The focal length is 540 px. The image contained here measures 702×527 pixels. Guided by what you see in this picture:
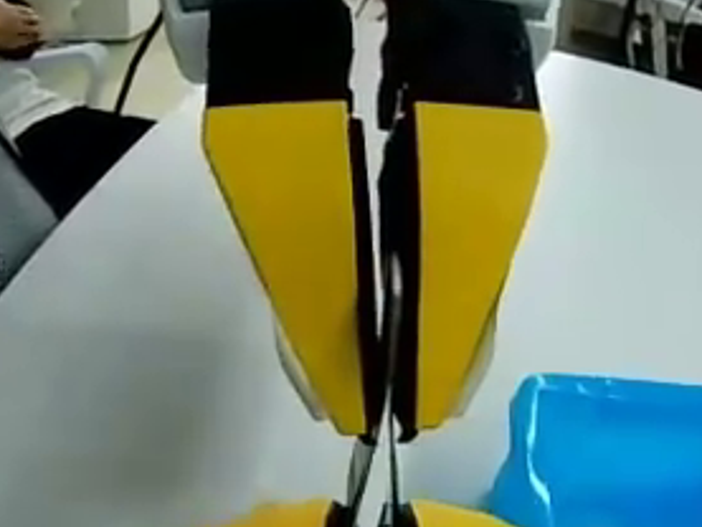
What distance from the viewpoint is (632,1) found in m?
1.511

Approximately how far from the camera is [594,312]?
24.0 centimetres

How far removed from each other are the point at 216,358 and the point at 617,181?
11.80 inches

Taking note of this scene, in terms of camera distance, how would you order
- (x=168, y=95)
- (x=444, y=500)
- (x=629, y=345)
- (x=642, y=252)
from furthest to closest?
1. (x=168, y=95)
2. (x=642, y=252)
3. (x=629, y=345)
4. (x=444, y=500)

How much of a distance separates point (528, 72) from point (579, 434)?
11.4cm

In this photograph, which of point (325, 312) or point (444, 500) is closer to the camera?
point (325, 312)

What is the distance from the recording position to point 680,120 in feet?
1.584

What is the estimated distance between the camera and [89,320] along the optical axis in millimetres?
213

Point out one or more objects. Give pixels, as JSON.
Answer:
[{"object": "thin metal tweezers", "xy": [368, 518]}]

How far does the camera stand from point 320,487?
0.165 metres

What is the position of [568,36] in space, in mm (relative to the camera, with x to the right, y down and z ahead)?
(1149, -1213, 2506)

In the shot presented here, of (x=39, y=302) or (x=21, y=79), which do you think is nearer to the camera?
(x=39, y=302)

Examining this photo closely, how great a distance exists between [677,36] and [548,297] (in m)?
2.277

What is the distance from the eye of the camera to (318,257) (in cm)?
7.0

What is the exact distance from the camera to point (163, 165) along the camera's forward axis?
12.50 inches

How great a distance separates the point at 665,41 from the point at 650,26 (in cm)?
10.1

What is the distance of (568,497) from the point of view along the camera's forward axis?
159mm

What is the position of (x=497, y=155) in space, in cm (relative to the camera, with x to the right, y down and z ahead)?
(2.1, -1.6, 7.4)
